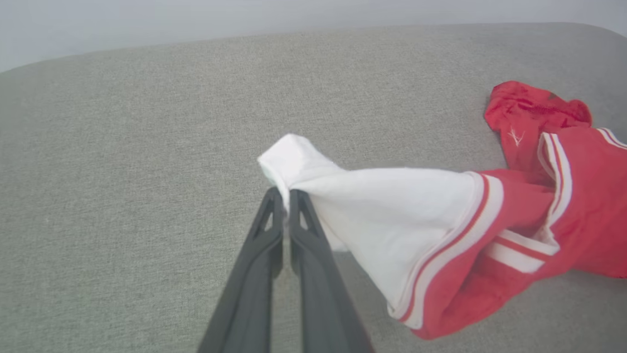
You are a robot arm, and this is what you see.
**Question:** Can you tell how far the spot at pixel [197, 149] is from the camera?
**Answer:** Approximately 24.5cm.

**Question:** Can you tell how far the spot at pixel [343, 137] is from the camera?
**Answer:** Approximately 26.4cm.

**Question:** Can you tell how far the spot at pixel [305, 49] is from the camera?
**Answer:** Approximately 35.1cm.

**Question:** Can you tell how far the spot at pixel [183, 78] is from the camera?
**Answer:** Approximately 30.2cm.

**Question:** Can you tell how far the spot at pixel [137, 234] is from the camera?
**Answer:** Approximately 19.8cm.

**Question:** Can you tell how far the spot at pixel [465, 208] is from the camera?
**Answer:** Approximately 12.0cm.

